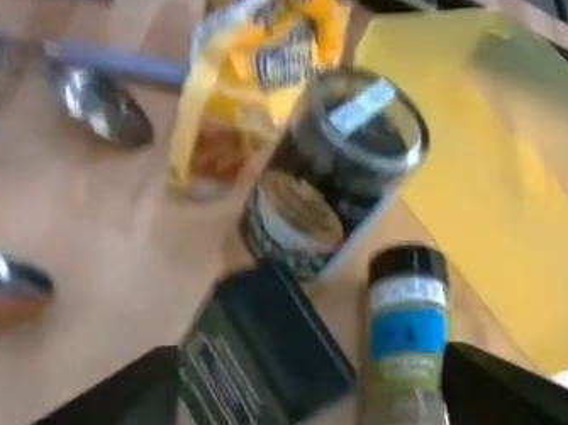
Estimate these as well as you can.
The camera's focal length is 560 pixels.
<question>hmm, the little cylindrical spice jar near (402, 408)... left of my hand or right?</question>
<answer>right</answer>
<question>hmm, the snack packet near (270, 39)... left of my hand or right?</question>
<answer>left</answer>
<question>Tell me the up/down offset of the little cylindrical spice jar near (402, 408) relative to the end effector's line of sight in the wrist image.</question>
<answer>8.4 centimetres down</answer>
<question>up/down in my cam frame to face the snack packet near (270, 39)</question>
<answer>up</answer>
